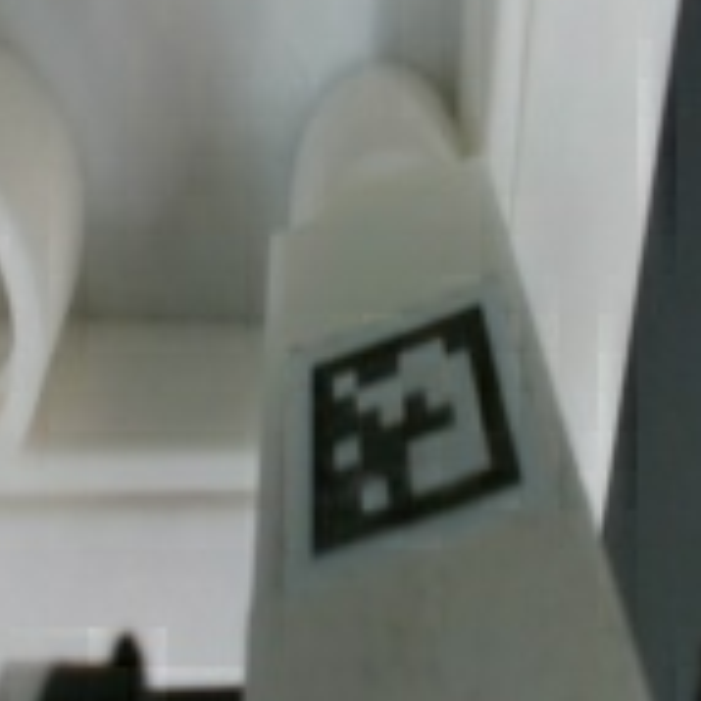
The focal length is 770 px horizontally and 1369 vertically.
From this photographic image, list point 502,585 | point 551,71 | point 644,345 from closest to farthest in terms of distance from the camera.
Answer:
point 502,585, point 551,71, point 644,345

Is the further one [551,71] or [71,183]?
[71,183]

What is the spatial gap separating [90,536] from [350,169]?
0.053 metres

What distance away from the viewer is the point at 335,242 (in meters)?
0.104

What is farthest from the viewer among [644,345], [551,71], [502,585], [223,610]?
[644,345]

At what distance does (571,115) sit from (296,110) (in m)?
0.049

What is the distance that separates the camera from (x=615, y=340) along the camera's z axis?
11.9 cm

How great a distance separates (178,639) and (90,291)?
4.0cm

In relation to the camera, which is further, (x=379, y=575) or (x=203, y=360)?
(x=203, y=360)

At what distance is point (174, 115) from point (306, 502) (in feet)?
0.227

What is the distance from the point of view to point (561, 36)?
0.106 meters

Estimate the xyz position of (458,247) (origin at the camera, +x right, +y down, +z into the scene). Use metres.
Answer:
(0.014, -0.007, 0.097)

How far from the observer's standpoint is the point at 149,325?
0.144 m

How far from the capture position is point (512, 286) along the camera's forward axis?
91 mm

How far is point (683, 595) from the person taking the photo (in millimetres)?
171

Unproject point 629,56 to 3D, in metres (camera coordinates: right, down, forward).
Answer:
(0.039, -0.023, 0.107)

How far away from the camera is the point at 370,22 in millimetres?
132

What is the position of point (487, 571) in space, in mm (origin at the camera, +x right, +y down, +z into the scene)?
(12, 11, 69)

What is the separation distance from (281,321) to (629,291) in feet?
0.180

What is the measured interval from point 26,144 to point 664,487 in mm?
128

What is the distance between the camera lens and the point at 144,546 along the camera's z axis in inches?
4.94

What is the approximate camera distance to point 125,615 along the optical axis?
128mm

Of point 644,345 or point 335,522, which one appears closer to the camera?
point 335,522
